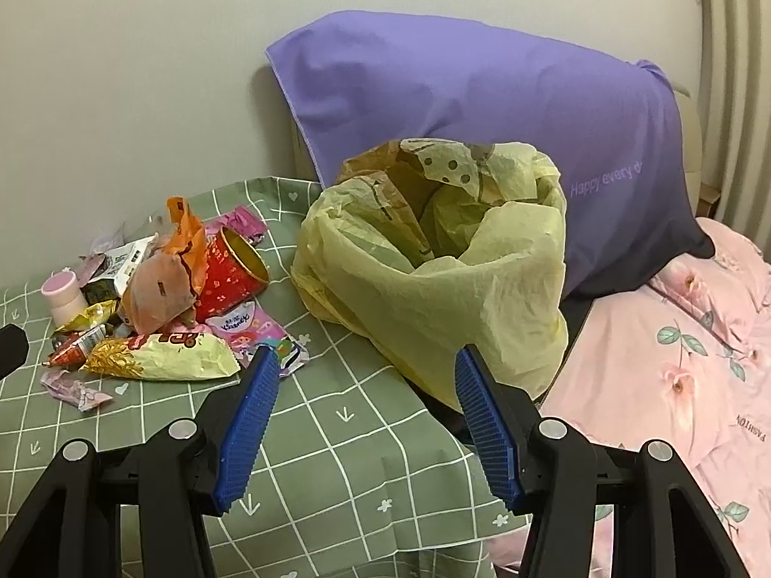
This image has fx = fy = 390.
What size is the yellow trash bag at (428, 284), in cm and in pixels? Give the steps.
Physical size ~ 21.5 cm
Opposite edges: (427, 138), (430, 394)
Size in pixels = sqrt((430 - 427)**2 + (394 - 138)**2) = 256 px
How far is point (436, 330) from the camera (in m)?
0.252
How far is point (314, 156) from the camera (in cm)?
46.3
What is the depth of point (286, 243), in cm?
42.9
